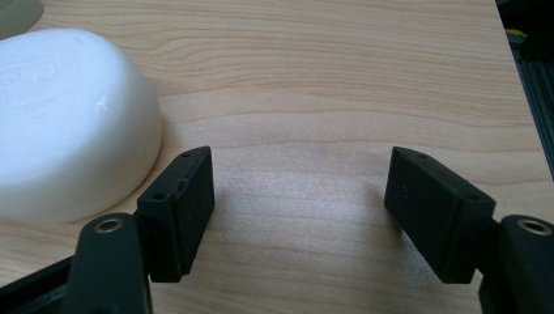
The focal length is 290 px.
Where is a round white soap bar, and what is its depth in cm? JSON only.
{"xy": [81, 119], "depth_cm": 8.1}
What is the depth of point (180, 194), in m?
0.067
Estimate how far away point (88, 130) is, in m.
0.080
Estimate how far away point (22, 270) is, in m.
0.094
